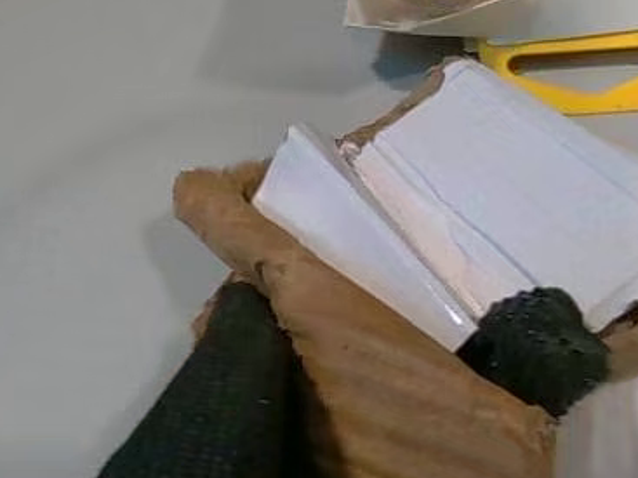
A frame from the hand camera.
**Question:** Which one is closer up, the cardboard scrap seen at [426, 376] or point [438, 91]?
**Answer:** That's the cardboard scrap seen at [426, 376].

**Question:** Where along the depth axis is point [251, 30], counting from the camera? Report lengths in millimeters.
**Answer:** It's roughly 163 mm from the lens.

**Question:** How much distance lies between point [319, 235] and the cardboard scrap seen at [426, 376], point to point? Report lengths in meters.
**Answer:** About 0.030 m.

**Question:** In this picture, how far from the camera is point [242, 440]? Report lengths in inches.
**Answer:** The camera is 2.7 in from point [242, 440].

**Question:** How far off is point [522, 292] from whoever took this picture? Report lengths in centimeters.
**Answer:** Looks like 10.1 cm.

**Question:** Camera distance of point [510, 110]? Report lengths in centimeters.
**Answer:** 12.6 cm from the camera.

